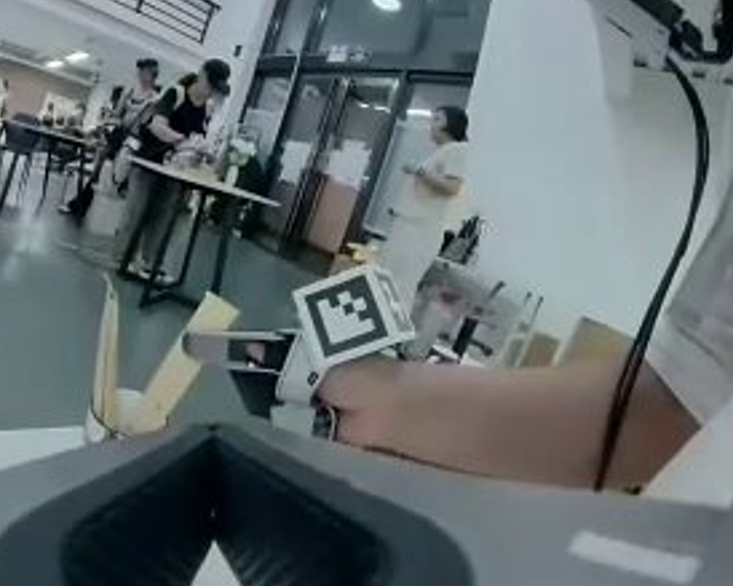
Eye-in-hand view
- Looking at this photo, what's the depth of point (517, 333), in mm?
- About 3002 mm
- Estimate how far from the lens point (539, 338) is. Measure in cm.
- About 332.8 cm
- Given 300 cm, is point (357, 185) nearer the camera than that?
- No
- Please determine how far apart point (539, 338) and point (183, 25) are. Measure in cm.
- About 644.1 cm
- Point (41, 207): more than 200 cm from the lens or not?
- Yes
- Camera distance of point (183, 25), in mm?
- About 5124 mm
